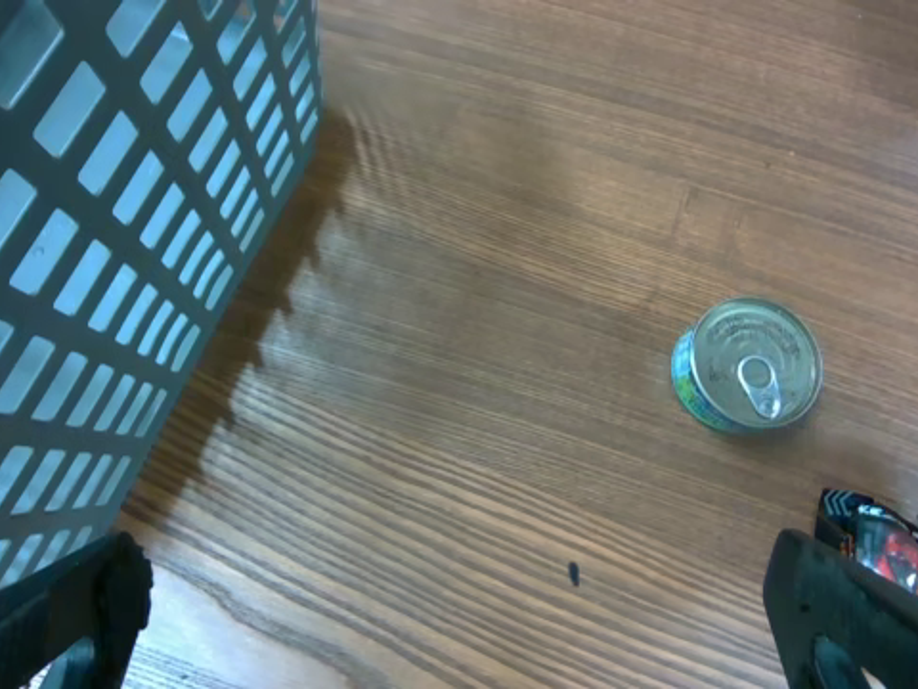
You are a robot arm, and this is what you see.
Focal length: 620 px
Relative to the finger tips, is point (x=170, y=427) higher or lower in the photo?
Higher.
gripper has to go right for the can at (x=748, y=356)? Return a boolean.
True
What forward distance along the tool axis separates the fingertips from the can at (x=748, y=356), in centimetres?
23.8 cm.
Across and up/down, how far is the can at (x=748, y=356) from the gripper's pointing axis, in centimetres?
Right by 16.3 cm and down by 8.5 cm.
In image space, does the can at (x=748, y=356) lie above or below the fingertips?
Above.
